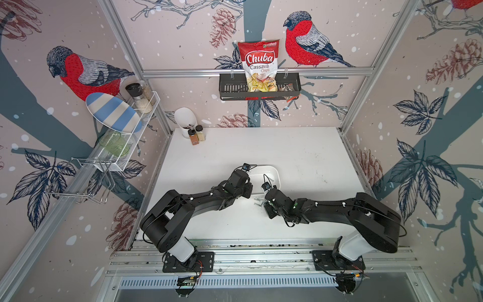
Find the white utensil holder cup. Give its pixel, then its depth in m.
(185, 117), 1.129 m
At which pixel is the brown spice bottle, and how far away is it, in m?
(194, 140), 1.129 m
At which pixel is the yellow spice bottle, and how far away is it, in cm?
(200, 132), 112.1 cm
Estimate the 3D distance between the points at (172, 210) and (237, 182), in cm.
25.8
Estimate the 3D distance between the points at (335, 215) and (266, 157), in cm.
61.0
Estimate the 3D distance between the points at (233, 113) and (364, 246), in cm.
94.3
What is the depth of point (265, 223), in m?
0.861
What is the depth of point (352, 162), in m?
1.093
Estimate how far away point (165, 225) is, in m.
0.455
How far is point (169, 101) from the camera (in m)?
1.115
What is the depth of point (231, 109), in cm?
116.9
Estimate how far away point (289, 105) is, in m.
1.166
